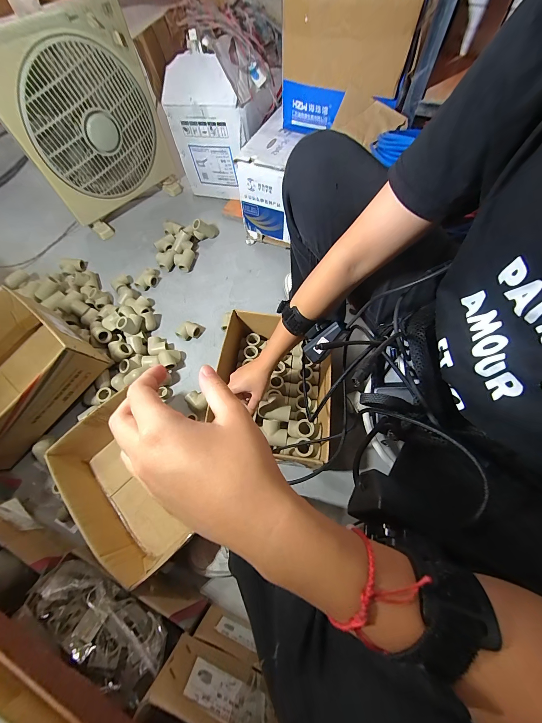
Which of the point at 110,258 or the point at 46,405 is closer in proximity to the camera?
the point at 46,405

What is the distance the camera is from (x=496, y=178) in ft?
0.625

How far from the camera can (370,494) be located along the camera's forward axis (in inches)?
6.90

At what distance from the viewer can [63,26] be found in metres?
0.562

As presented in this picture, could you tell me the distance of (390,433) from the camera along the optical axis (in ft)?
1.004

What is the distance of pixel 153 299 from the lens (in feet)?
2.548

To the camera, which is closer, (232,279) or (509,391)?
(509,391)

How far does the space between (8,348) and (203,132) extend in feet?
2.489

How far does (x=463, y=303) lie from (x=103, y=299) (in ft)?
2.709

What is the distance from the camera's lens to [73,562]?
41.2 centimetres

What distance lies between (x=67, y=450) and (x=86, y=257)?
0.615m

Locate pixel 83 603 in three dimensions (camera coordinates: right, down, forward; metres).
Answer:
(-0.274, 0.353, 0.393)

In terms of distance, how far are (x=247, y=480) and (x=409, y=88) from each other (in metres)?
0.784

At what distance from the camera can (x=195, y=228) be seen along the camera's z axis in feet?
2.754

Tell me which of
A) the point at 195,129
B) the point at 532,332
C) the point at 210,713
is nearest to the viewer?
the point at 532,332

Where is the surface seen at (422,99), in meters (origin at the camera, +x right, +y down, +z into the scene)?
(0.308, -0.530, 0.545)

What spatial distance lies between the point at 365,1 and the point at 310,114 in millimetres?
194

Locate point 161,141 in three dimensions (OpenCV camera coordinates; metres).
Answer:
(-0.359, -0.719, 0.878)

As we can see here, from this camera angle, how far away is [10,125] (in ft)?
1.946

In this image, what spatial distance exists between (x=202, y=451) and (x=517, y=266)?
241 millimetres

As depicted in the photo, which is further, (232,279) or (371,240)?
(232,279)

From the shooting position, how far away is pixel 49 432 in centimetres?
59.4

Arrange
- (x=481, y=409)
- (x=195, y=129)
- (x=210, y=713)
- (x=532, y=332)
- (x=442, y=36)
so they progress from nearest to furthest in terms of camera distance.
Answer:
(x=532, y=332) < (x=481, y=409) < (x=210, y=713) < (x=442, y=36) < (x=195, y=129)
